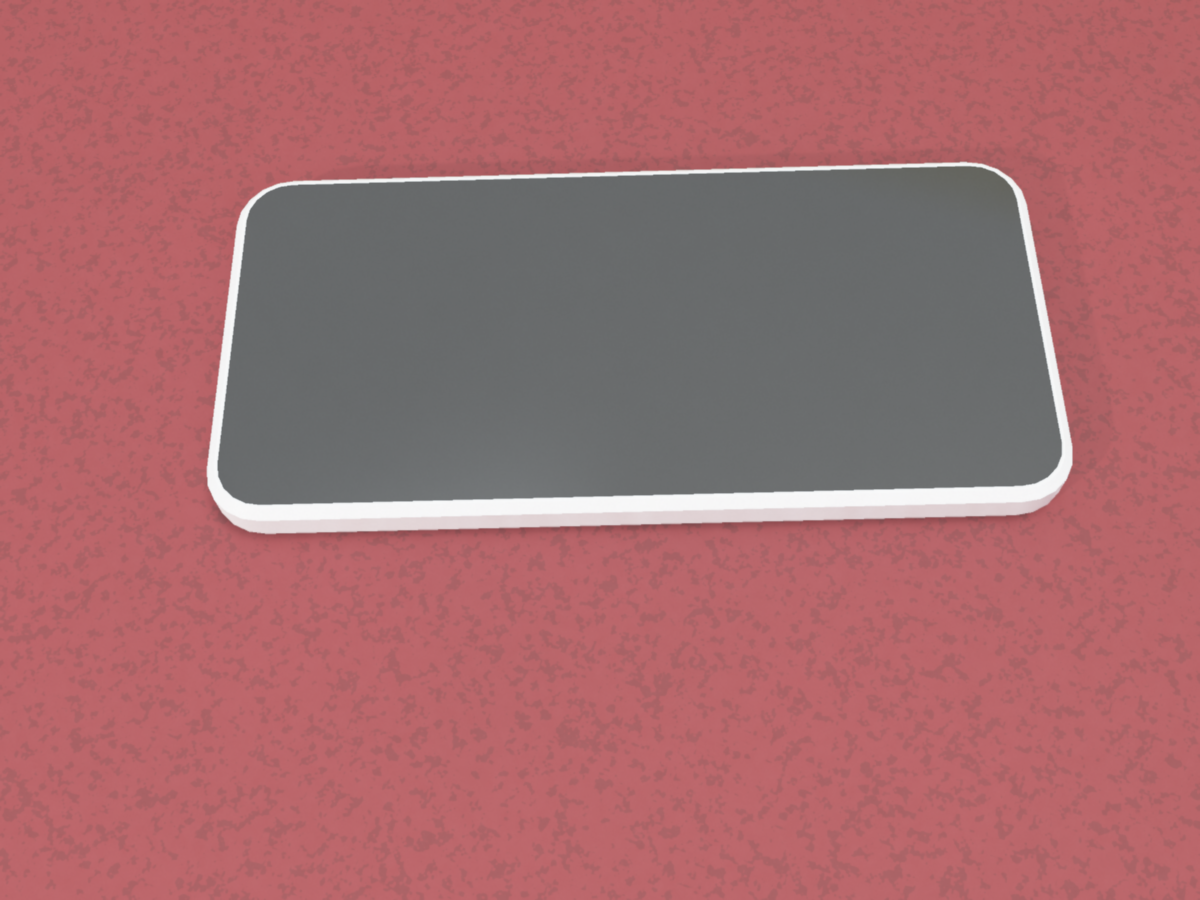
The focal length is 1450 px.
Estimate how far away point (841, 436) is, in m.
0.237
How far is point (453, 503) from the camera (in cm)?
23.3
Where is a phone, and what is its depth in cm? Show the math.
Location: (636, 351)
Opposite edges: (221, 357), (1050, 337)
Apparent size = √((1050 − 221)² + (357 − 337)²) = 829 px
Real size ≈ 14.1 cm
Distance from the camera = focal length × real size / apparent size = 1450 × 14.1 / 829 = 24.7 cm
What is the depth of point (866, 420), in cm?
23.8
